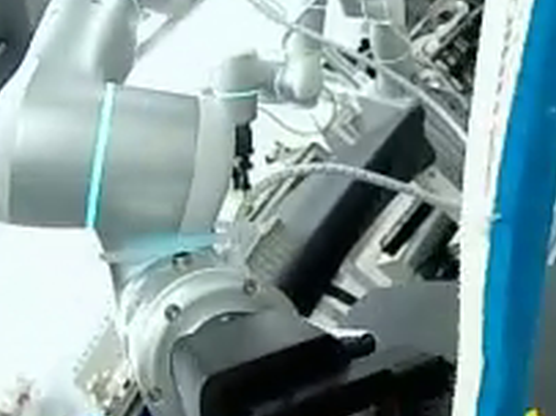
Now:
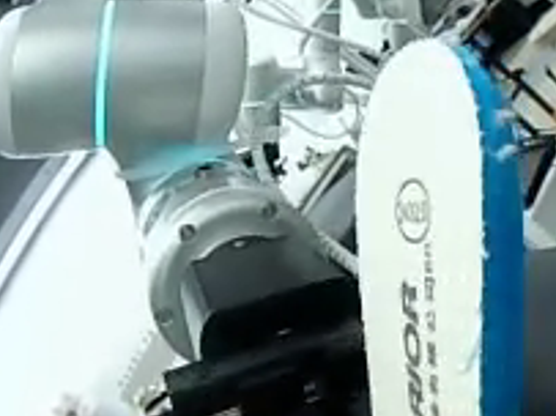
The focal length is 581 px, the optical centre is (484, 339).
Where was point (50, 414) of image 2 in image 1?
[3, 395]
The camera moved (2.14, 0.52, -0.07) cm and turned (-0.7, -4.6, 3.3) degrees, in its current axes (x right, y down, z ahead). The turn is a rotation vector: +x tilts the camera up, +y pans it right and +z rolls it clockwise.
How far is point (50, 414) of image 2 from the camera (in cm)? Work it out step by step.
In image 1: (3, 395)
Lens distortion: too large to triangulate
Estimated depth ≈ 372.0 cm
